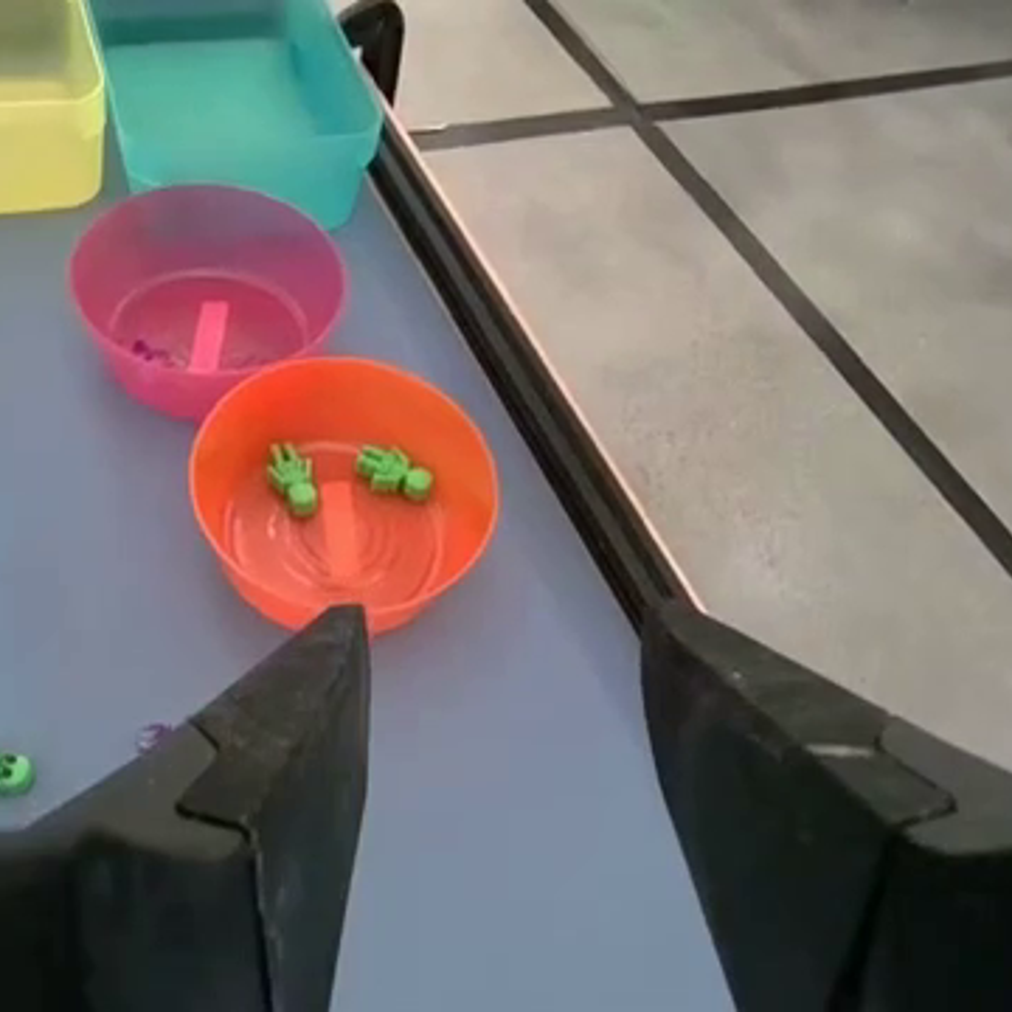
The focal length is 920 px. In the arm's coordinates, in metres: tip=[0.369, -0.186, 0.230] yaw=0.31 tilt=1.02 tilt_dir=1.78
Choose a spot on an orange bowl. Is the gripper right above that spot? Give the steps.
Orange bowl: pixel (383, 549)
Going straight down, the gripper lands at: (327, 991)
Error right in the picture ~ 0.012 m
Error up in the picture ~ 0.164 m
Picture right, in the arm's axes = (cos(yaw), sin(yaw)) = (cos(0.31), sin(0.31)) = (0.952, 0.305)
Picture up, in the arm's axes = (-sin(yaw), cos(yaw)) = (-0.305, 0.952)
Move = error right * picture right + error up * picture up = 0.012 * (0.952, 0.305) + 0.164 * (-0.305, 0.952) = (-0.039, 0.160) m
New position = tip + move = (0.369, -0.186) + (-0.039, 0.160) = (0.330, -0.026) m
Length of the move = sqrt((-0.039)**2 + 0.160**2) = 0.165 m
Lined up (within 0.02 m)? 0.165 >= 0.02, so no
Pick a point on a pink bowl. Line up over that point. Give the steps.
Pink bowl: pixel (203, 265)
Going straight down, the gripper lands at: (327, 991)
Error right in the picture ~ -0.084 m
Error up in the picture ~ 0.312 m
Picture right, in the arm's axes = (cos(yaw), sin(yaw)) = (cos(0.31), sin(0.31)) = (0.952, 0.305)
Picture up, in the arm's axes = (-sin(yaw), cos(yaw)) = (-0.305, 0.952)
Move = error right * picture right + error up * picture up = -0.084 * (0.952, 0.305) + 0.312 * (-0.305, 0.952) = (-0.175, 0.271) m
New position = tip + move = (0.369, -0.186) + (-0.175, 0.271) = (0.194, 0.085) m
Length of the move = sqrt((-0.175)**2 + 0.271**2) = 0.323 m
Lined up before moving (within 0.02 m)? 0.323 >= 0.02, so no
